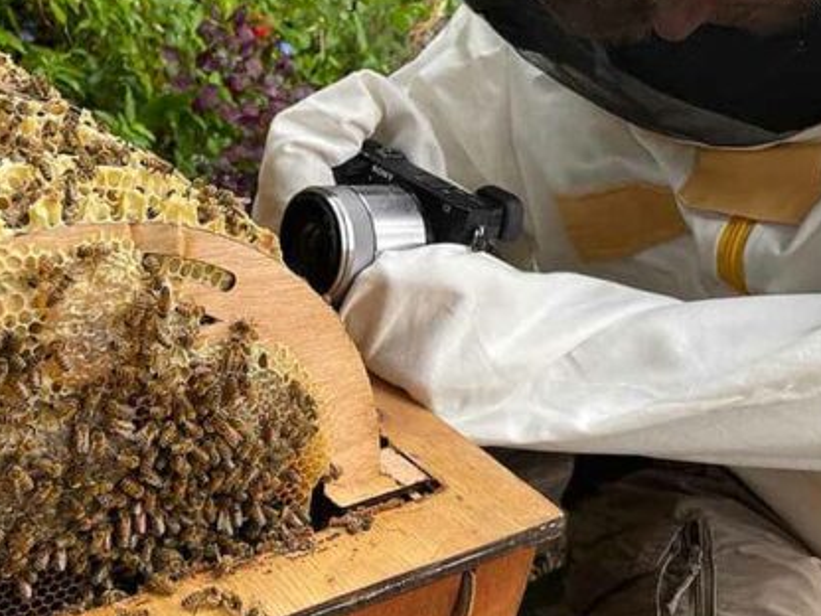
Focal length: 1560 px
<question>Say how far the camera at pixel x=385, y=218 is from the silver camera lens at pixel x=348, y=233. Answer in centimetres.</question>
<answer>2.6cm</answer>
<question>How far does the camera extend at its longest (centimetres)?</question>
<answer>12.8cm</answer>
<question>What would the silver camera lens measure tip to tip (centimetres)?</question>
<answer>7.6cm</answer>
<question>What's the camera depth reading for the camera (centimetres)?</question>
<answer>81.7cm</answer>
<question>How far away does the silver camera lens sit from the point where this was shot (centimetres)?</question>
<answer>80.5cm</answer>
